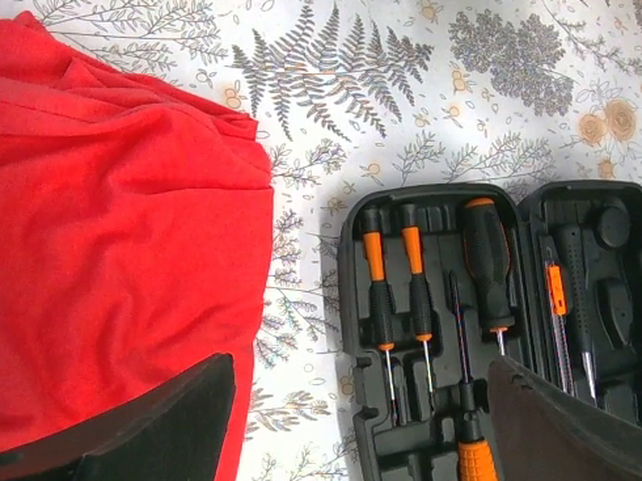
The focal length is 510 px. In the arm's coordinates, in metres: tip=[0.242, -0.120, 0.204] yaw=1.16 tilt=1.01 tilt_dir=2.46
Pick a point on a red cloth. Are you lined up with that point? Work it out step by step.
Red cloth: at (93, 241)
Going straight down, the gripper lands at: (247, 352)
Offset right in the picture: about -0.085 m
Offset up in the picture: about 0.058 m
Picture right, in the arm's axes = (cos(yaw), sin(yaw)) = (cos(1.16), sin(1.16)) = (0.399, 0.917)
Picture up, in the arm's axes = (-sin(yaw), cos(yaw)) = (-0.917, 0.399)
Move = offset right * picture right + offset up * picture up = -0.085 * (0.399, 0.917) + 0.058 * (-0.917, 0.399) = (-0.087, -0.055) m
New position = tip + move = (0.242, -0.120) + (-0.087, -0.055) = (0.155, -0.175) m
Distance to move = sqrt((-0.087)^2 + (-0.055)^2) = 0.103 m
Lined up (within 0.02 m)? 0.103 >= 0.02, so no
